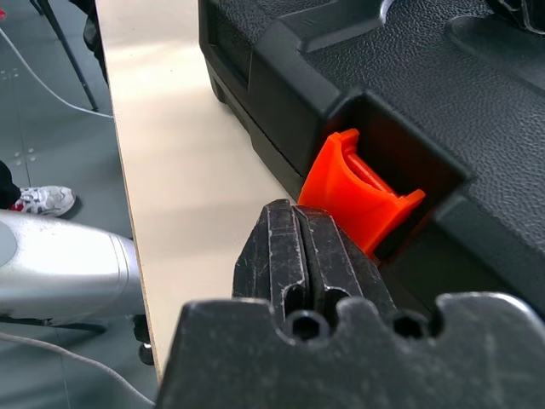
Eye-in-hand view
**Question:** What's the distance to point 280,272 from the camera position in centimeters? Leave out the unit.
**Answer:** 6.4

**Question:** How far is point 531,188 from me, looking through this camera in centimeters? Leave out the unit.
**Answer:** 7.9

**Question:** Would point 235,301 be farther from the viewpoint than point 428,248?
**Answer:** No

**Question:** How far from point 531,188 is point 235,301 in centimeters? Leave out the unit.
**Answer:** 7.5

